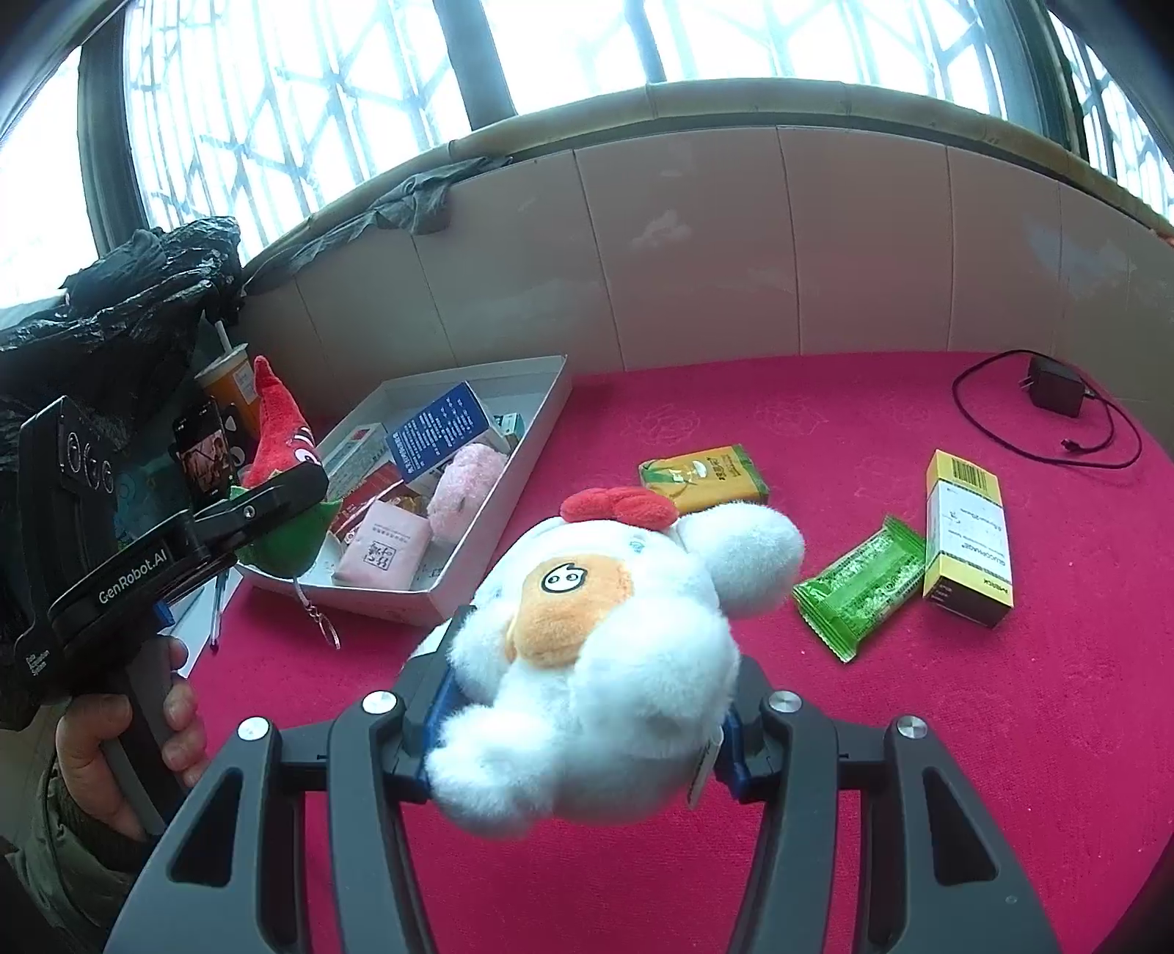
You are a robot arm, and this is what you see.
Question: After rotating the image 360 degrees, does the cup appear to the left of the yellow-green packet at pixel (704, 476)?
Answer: Yes.

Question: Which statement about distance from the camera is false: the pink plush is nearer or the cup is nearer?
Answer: The cup is nearer.

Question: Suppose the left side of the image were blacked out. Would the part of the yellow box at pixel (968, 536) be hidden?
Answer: No.

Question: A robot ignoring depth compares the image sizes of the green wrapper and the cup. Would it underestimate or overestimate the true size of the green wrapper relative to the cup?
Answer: Overestimate.

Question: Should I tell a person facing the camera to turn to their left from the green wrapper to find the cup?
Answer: No.

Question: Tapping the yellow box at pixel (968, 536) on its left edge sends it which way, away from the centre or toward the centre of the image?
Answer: Away from the centre.

